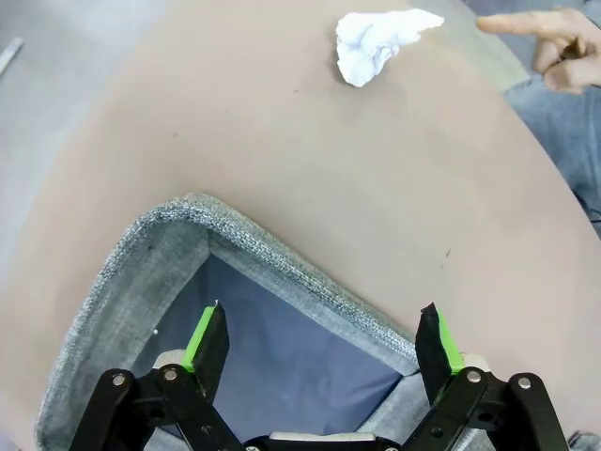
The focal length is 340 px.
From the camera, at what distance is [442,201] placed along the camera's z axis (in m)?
0.286

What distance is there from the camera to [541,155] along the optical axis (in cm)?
31.2

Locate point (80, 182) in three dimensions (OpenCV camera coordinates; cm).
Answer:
(-17.2, -3.6, 21.9)

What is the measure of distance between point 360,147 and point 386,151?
23mm

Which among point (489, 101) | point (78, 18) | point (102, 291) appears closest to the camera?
point (102, 291)

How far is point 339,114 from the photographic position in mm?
259

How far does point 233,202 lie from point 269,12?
0.521 ft

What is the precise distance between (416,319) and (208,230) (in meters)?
0.195

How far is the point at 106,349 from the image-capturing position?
0.219 m

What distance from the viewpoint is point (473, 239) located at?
0.975 feet

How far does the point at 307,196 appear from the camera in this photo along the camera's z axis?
259mm

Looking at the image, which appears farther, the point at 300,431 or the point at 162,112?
the point at 300,431

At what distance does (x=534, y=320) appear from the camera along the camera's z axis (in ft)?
1.085

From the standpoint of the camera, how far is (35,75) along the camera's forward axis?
0.199 m

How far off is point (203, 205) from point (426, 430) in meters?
0.144

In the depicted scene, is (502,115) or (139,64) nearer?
(139,64)

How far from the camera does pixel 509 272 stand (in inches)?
12.29

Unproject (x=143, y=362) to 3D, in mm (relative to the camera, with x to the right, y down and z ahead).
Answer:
(-130, 105, 237)

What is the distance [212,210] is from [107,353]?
0.159 meters

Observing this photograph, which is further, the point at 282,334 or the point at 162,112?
the point at 282,334

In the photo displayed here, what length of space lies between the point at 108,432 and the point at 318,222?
0.213 meters

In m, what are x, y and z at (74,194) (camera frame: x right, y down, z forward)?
(-0.177, -0.028, 0.219)

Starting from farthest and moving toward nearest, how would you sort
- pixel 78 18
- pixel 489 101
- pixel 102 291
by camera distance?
1. pixel 489 101
2. pixel 78 18
3. pixel 102 291
